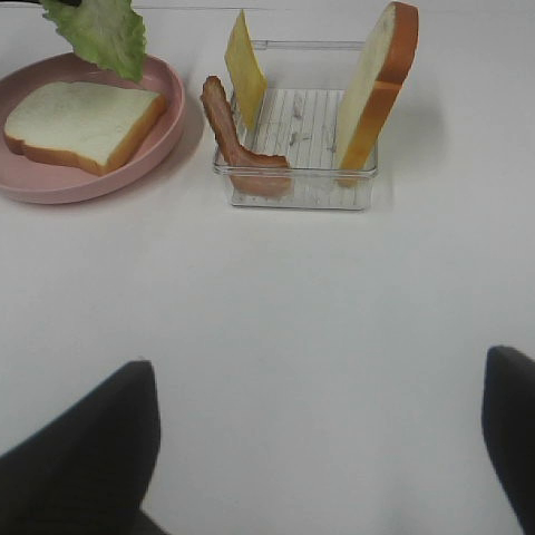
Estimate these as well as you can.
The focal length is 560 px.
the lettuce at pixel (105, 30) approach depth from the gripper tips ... 16.0 in
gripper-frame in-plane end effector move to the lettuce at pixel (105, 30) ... left by 6.5 in, up by 2.9 in
